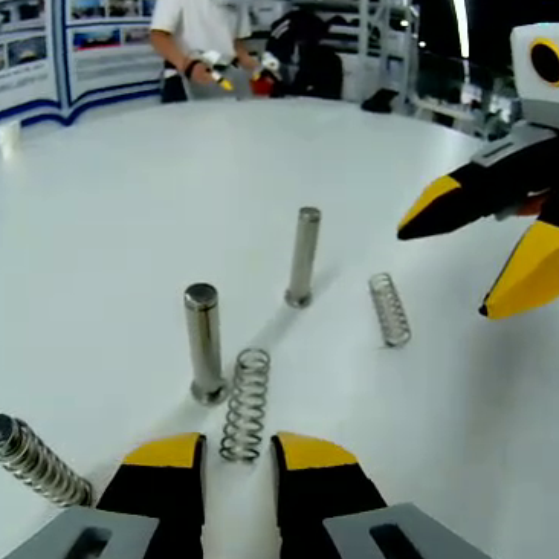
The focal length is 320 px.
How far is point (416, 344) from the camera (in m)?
0.161
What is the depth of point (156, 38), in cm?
103.7
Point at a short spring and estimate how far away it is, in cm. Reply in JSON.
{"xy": [249, 384], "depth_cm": 14.5}
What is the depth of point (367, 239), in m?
0.254
